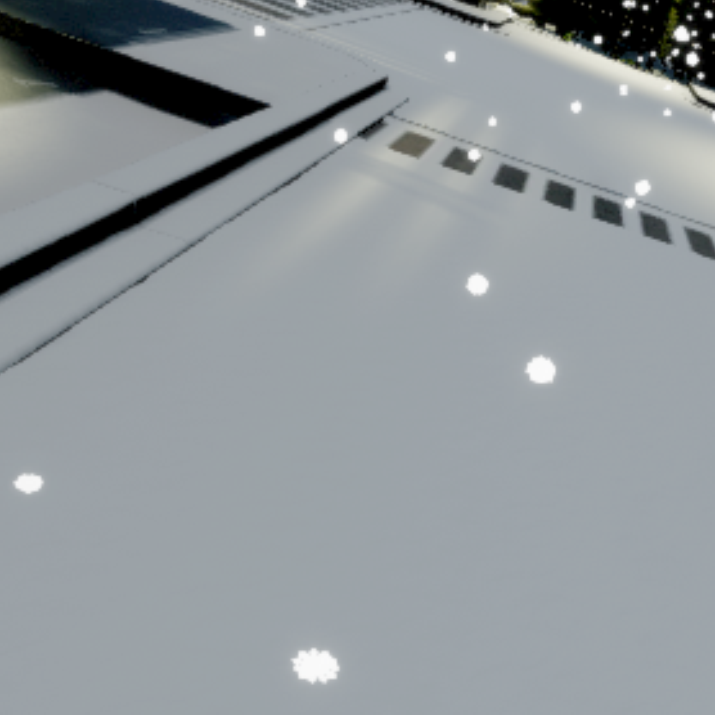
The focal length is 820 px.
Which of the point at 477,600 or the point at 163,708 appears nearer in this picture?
the point at 163,708

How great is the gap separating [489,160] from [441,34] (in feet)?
42.4

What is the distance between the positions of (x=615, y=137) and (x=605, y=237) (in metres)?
7.88

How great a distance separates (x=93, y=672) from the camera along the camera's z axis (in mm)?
3137

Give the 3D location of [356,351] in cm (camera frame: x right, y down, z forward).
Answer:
(3, -3, 582)

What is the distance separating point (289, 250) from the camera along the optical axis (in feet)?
23.4

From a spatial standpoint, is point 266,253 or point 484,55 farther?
point 484,55

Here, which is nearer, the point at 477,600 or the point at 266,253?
the point at 477,600

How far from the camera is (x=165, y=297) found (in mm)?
5913

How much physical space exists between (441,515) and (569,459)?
1.20 metres

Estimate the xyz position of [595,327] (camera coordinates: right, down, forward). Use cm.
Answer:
(215, -27, 722)

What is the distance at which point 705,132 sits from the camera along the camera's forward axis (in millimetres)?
21974

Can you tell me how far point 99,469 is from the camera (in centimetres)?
417

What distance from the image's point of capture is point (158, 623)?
133 inches

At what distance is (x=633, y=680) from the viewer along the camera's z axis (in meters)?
3.47

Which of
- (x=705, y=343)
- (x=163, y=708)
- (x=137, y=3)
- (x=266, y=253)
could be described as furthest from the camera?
(x=137, y=3)

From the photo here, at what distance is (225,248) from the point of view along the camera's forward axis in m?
6.87

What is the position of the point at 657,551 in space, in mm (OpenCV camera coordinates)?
(1701, 1103, 4377)

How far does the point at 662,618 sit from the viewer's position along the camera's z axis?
12.7ft

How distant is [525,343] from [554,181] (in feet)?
20.0

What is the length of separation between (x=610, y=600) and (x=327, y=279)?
3688 mm

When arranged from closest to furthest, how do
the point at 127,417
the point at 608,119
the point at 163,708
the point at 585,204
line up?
the point at 163,708, the point at 127,417, the point at 585,204, the point at 608,119

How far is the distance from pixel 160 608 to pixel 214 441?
4.05 feet
